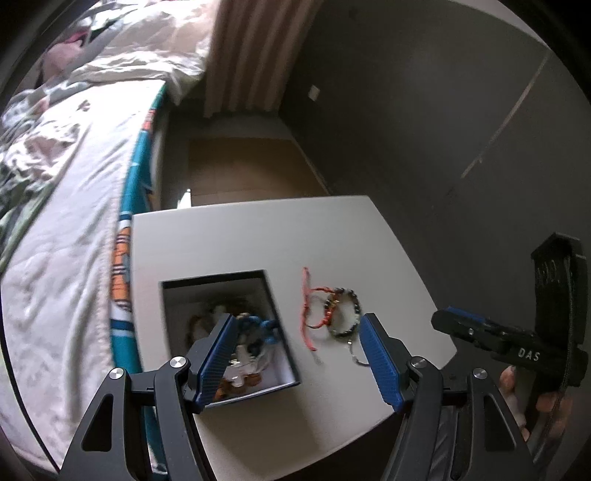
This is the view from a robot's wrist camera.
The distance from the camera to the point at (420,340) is 0.304 m.
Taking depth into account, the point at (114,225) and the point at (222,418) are 0.283 m apart.
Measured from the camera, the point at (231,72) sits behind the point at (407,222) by 0.275 m.
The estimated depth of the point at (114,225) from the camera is 0.243 m.
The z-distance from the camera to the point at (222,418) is 0.177 m.
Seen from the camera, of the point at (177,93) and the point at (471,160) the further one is the point at (177,93).
